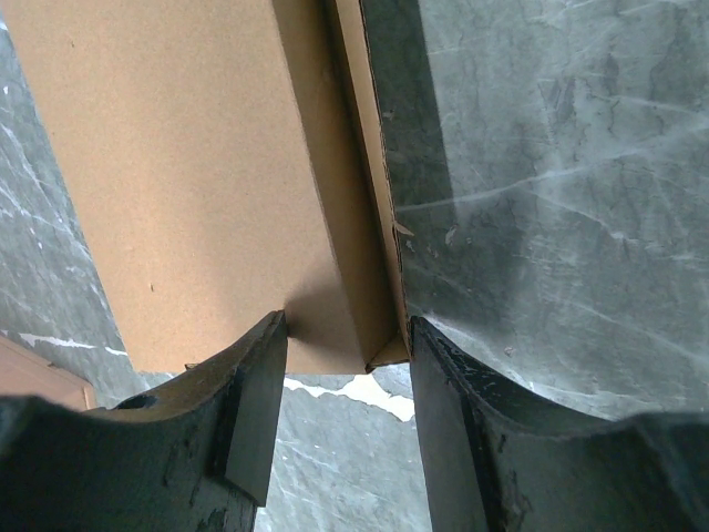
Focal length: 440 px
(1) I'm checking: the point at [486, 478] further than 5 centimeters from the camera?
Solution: Yes.
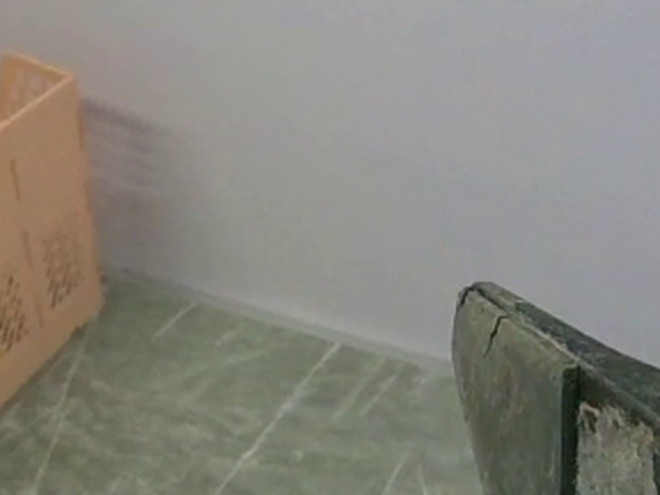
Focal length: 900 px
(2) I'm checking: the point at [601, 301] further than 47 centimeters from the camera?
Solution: Yes.
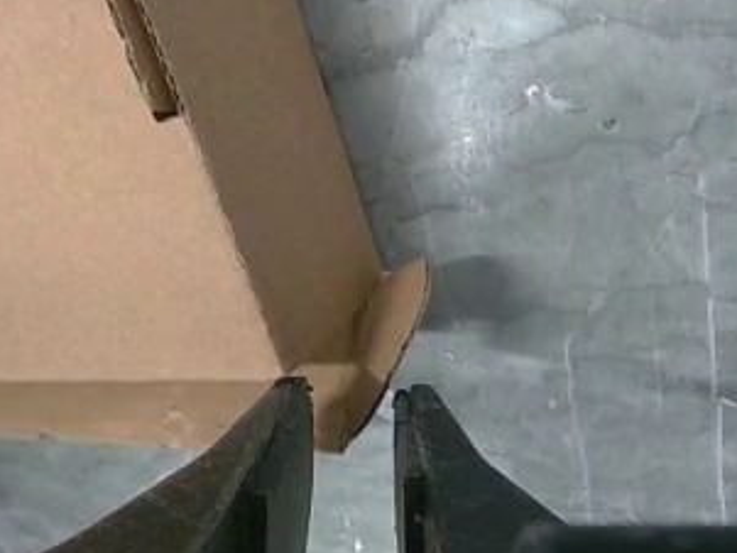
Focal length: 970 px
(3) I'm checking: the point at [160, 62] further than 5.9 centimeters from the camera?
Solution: Yes.
